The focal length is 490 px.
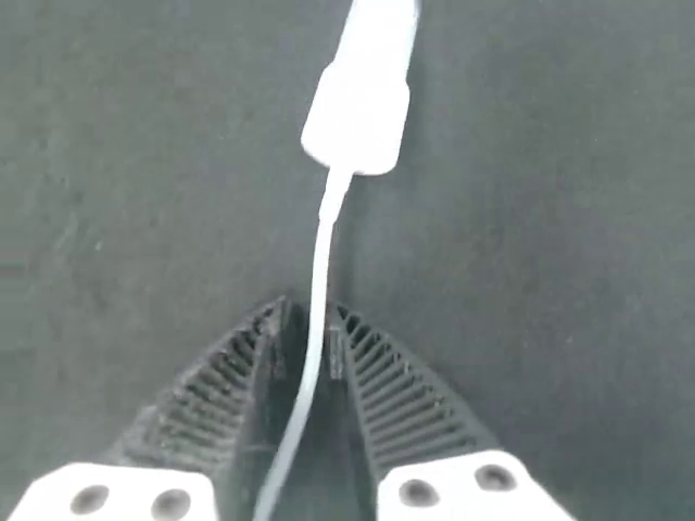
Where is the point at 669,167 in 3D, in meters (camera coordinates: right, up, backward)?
(0.104, 0.028, -0.157)

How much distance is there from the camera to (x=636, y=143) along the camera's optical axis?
0.155 m

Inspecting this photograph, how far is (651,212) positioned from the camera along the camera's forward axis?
0.154 metres

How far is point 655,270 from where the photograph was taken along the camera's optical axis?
0.152 metres

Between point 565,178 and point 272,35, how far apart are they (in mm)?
97

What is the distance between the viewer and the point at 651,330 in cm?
15.0

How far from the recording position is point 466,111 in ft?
0.480

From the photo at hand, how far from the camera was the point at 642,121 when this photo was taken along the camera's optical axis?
0.156 m

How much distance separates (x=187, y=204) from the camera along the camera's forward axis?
13.3cm

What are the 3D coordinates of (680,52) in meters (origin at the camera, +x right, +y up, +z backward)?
(0.113, 0.068, -0.163)

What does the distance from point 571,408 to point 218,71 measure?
0.139 metres

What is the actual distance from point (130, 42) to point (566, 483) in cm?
17.3

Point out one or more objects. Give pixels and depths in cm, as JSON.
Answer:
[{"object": "dark bench", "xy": [565, 195], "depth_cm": 15.0}]

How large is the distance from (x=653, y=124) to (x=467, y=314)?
8.8cm

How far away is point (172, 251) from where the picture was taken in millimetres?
132
